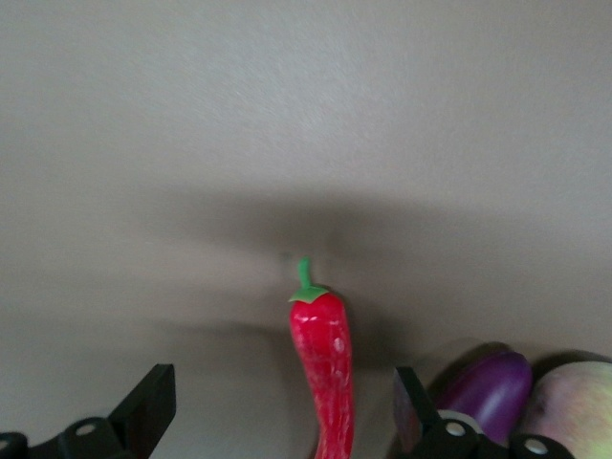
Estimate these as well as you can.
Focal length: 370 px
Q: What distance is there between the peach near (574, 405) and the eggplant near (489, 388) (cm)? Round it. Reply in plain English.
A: Approximately 4 cm.
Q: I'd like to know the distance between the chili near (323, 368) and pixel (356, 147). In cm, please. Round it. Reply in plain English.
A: I'd say 12 cm.
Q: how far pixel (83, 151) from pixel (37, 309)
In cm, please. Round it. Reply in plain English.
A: Somewhere around 10 cm.
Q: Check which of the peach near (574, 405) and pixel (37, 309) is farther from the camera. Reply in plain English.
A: It's pixel (37, 309).
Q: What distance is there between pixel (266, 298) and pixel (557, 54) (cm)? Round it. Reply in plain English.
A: Looks like 21 cm.
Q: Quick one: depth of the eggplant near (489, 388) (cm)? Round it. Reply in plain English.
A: Maybe 20 cm.
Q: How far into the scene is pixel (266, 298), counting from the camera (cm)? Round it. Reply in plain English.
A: That's 22 cm.
